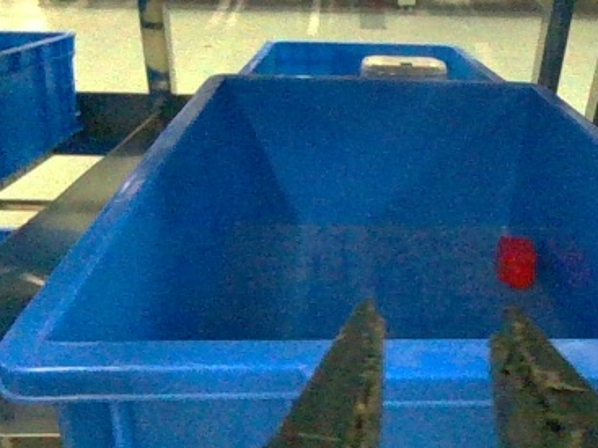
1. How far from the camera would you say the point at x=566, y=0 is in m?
~1.002 metres
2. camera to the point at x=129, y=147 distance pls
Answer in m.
~0.949 metres
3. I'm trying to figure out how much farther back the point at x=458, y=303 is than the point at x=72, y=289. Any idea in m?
~0.300 metres
